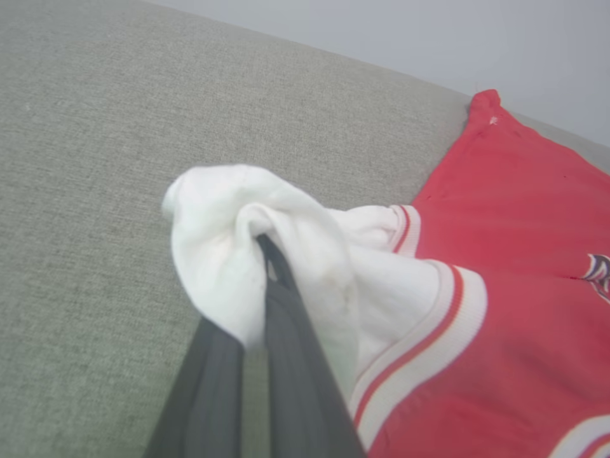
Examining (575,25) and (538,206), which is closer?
(538,206)

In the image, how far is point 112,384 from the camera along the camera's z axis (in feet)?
0.35

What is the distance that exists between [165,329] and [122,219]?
5.8cm

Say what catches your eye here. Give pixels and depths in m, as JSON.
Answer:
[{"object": "white sleeve", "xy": [244, 254], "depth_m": 0.075}]

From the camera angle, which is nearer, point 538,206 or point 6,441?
point 6,441

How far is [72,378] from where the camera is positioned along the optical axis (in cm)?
10.4

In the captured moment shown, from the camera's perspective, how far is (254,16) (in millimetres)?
417

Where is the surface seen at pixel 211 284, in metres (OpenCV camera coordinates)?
(-0.022, 0.013, 0.071)

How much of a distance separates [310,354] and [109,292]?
102 millimetres

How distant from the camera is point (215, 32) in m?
0.30

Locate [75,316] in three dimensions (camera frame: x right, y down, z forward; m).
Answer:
(-0.091, 0.035, 0.114)

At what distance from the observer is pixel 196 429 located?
0.05m

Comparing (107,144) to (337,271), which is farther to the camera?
(107,144)

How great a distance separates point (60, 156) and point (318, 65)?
243 mm

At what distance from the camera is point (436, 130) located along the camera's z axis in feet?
0.93

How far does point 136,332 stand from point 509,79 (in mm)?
649

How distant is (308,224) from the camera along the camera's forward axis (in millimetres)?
90

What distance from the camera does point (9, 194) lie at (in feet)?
0.42
